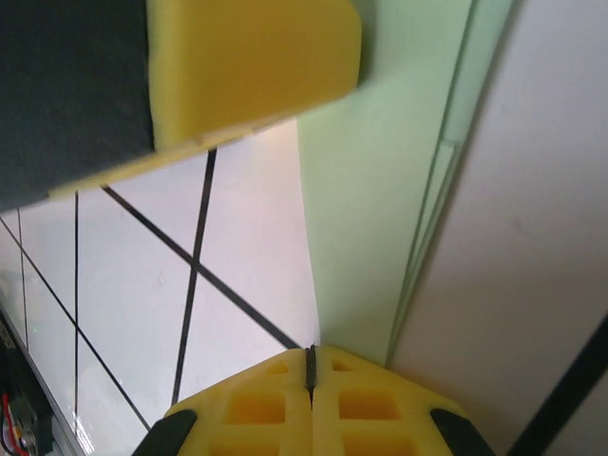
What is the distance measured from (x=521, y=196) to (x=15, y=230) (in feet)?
1.08

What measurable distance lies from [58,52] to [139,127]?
0.51 inches

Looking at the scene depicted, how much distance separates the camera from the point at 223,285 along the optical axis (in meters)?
0.12

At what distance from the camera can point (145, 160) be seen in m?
0.06

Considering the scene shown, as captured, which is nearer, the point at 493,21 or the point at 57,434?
the point at 493,21

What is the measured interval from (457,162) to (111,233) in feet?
0.50

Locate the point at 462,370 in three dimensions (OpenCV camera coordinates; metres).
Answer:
(0.031, 0.027, 0.073)

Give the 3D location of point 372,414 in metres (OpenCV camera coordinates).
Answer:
(0.013, 0.035, 0.072)

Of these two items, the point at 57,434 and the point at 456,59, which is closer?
the point at 456,59

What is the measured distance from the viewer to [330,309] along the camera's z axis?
92 millimetres

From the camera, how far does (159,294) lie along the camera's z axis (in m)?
0.15

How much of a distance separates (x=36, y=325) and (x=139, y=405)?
16.2 centimetres

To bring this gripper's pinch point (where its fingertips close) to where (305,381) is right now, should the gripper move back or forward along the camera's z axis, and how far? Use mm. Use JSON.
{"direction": "back", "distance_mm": 20}

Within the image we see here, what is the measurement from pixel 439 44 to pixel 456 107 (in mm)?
12

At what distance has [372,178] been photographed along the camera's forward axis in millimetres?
79

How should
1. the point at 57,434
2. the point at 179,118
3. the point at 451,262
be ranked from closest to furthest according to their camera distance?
the point at 179,118 → the point at 451,262 → the point at 57,434

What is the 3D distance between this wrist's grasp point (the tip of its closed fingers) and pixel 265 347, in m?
0.02

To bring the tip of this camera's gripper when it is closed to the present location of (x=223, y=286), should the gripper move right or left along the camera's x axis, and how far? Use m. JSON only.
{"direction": "left", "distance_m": 0.027}

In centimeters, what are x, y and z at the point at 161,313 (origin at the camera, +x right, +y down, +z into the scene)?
(-5.7, 3.2, 14.9)

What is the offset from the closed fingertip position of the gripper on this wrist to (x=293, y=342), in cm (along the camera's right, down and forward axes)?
(-0.5, -0.4, 1.0)

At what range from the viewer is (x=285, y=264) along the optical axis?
100 mm

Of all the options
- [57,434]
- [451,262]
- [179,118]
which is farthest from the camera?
[57,434]

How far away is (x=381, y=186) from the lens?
0.08 m

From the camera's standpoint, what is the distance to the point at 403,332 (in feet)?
0.26

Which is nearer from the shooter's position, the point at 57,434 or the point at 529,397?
the point at 529,397

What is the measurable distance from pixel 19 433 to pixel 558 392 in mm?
431

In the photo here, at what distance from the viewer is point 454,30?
0.06 m
